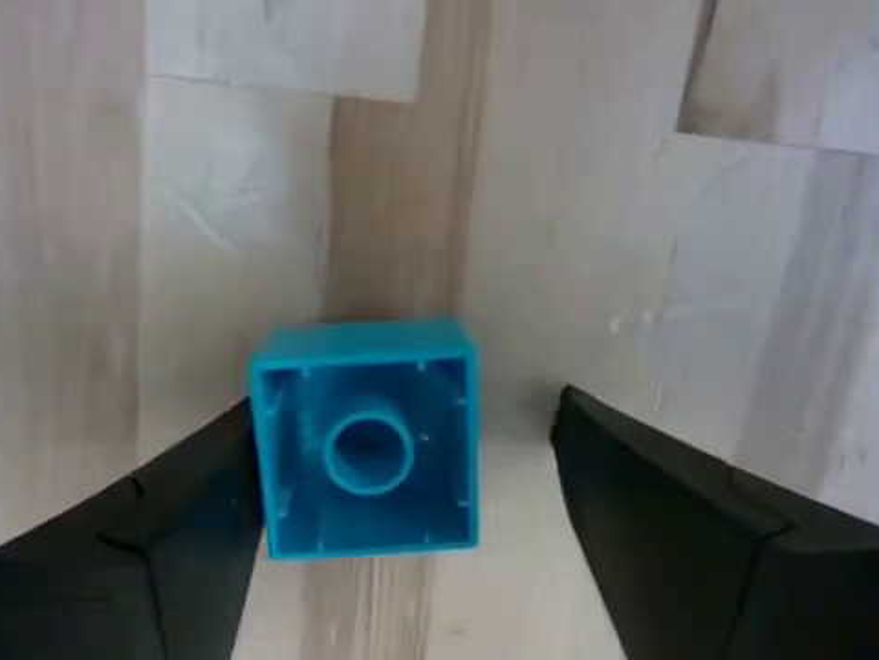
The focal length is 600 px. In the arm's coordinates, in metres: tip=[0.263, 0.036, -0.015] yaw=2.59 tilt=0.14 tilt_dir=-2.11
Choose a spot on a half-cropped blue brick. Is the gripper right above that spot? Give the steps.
Half-cropped blue brick: at (363, 385)
Going straight down, the gripper lands at: (424, 425)
Error right in the picture: about -0.011 m
Error up in the picture: about 0.013 m
Picture right, in the arm's axes = (cos(yaw), sin(yaw)) = (cos(2.59), sin(2.59)) = (-0.852, 0.524)
Picture up, in the arm's axes = (-sin(yaw), cos(yaw)) = (-0.524, -0.852)
Move = error right * picture right + error up * picture up = -0.011 * (-0.852, 0.524) + 0.013 * (-0.524, -0.852) = (0.003, -0.017) m
Goal = tip + move = (0.263, 0.036) + (0.003, -0.017) = (0.266, 0.019) m
Distance to move = sqrt(0.003^2 + (-0.017)^2) = 0.017 m
Lined up (within 0.02 m)? 0.017 < 0.02, so yes
